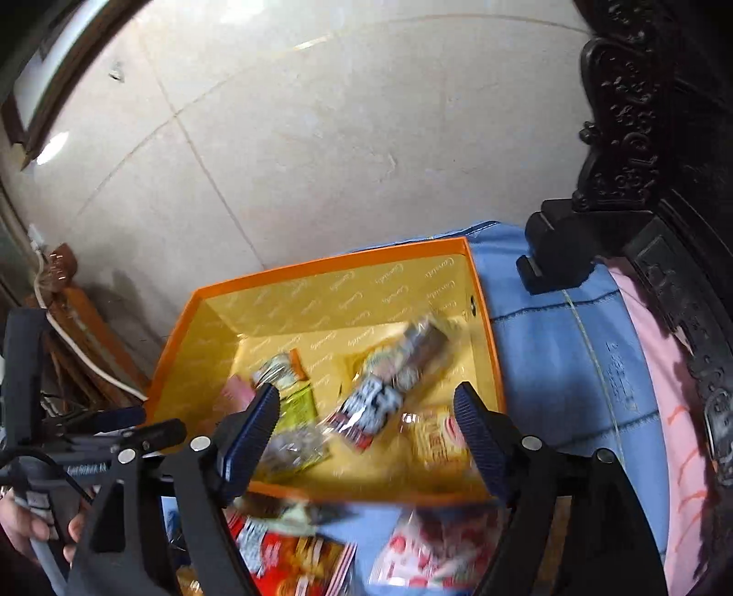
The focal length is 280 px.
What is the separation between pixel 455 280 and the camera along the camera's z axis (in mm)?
282

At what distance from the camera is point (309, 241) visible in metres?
0.385

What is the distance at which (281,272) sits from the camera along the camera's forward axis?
29.3 cm

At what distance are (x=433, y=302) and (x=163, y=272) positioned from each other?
1.580ft

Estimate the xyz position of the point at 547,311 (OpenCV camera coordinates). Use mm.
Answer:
(217, 0, 293)

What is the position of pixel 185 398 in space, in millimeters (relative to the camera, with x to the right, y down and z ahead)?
(-219, 104, 276)

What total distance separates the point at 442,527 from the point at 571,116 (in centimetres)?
44.8

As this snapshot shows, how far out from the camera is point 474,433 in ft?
0.292

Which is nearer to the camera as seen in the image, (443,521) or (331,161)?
(443,521)

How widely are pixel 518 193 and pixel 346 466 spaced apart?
14.95 inches

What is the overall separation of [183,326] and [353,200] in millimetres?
264

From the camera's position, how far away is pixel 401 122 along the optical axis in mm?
254

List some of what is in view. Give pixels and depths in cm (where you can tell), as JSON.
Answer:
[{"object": "orange box", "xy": [330, 266], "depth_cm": 28.2}, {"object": "green packet", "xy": [298, 404], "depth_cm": 30.1}, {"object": "blue cloth", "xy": [558, 348], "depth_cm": 26.0}, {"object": "dark bar wrapper", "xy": [380, 394]}]

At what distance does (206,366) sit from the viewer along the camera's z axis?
1.059ft

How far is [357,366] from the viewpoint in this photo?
31.6 centimetres

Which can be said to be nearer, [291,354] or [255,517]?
[255,517]

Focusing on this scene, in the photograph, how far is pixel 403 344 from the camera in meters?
0.271

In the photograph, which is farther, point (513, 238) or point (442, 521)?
point (513, 238)
